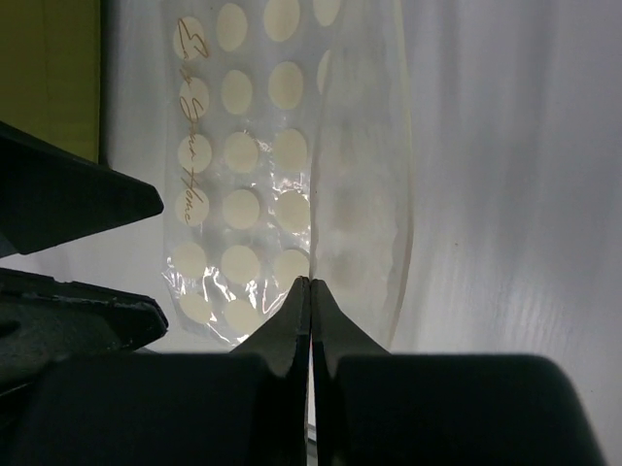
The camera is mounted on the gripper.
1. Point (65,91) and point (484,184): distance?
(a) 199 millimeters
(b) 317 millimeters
(b)
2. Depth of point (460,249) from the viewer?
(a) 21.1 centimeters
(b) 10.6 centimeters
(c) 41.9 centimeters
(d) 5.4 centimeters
(a)
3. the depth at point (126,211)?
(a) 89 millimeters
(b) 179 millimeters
(b)
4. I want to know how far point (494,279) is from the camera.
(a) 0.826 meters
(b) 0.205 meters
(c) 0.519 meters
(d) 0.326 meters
(b)
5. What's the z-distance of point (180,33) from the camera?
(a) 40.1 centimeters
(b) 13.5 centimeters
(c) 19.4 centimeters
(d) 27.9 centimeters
(d)
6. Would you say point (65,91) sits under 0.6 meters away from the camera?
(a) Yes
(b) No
(a)
